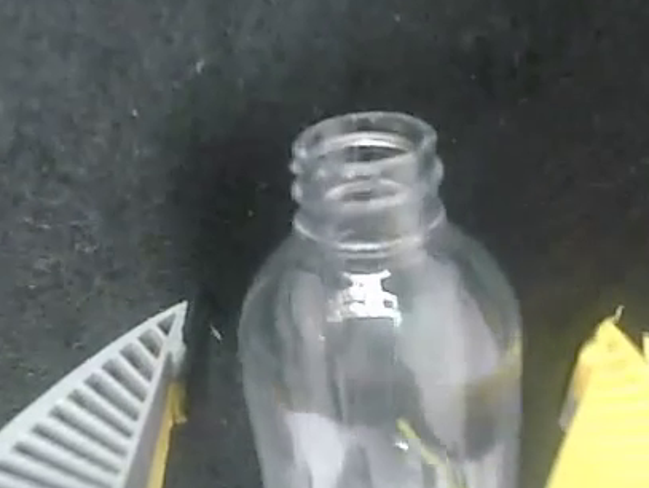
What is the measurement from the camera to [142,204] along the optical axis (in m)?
0.113

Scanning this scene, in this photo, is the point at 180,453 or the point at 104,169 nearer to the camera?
the point at 104,169

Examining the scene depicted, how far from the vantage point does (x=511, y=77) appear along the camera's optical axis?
110 mm

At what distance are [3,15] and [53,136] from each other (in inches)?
0.72

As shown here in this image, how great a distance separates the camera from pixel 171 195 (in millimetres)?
113

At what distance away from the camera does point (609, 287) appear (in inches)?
5.18

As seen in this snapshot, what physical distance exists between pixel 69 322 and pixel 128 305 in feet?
0.035

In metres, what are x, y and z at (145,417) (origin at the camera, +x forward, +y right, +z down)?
(0.101, -0.025, 0.024)

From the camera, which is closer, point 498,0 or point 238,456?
point 498,0

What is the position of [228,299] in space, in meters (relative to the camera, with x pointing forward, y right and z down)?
(0.124, -0.016, 0.009)

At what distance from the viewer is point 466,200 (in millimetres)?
120

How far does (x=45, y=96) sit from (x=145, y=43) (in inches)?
0.67

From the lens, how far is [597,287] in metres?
0.131

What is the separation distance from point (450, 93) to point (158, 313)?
0.060 metres

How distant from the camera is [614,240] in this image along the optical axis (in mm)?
127

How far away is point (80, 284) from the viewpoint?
0.119 meters
